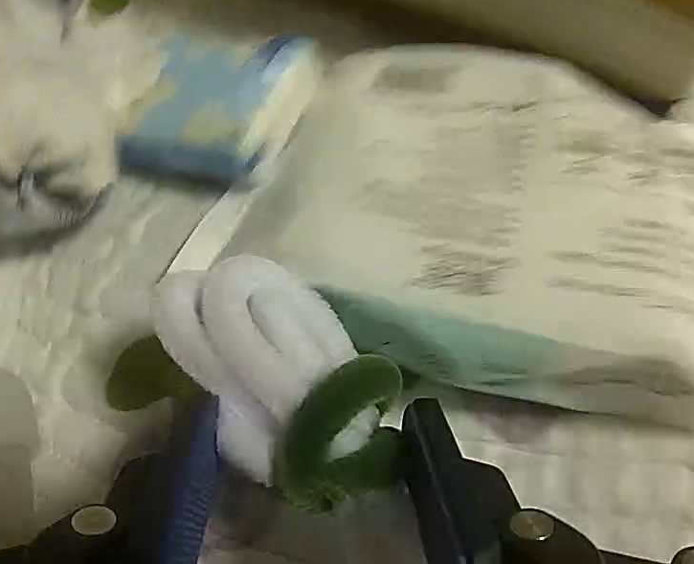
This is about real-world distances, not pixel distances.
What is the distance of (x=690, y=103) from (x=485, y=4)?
105mm

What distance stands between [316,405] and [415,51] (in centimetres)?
13.0

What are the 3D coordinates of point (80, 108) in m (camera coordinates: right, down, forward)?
(-0.077, -0.050, 0.153)

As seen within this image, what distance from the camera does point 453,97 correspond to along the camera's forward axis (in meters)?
0.170

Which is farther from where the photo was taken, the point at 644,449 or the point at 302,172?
the point at 302,172

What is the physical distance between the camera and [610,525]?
12.3 centimetres

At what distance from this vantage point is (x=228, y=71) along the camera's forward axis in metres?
0.181

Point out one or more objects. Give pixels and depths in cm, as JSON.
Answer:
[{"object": "white plastic packet", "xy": [533, 216], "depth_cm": 13.9}]

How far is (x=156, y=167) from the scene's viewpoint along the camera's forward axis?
7.19 inches

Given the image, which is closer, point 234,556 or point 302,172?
point 234,556

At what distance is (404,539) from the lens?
108 millimetres

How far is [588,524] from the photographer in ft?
0.413

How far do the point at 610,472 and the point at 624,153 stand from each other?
8.4 cm

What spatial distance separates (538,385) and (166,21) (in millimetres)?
213

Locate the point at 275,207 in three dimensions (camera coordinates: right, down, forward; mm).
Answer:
(-20, -21, 165)

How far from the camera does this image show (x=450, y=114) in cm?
16.5

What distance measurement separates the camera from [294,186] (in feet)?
0.540

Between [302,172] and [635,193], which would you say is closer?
[635,193]
